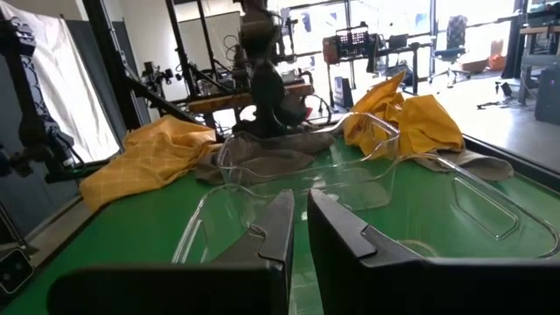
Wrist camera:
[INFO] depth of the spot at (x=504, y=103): 11.1 ft
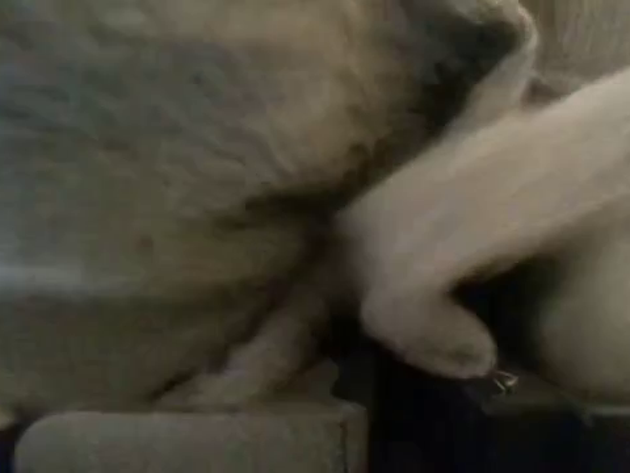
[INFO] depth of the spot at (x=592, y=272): 0.2 ft
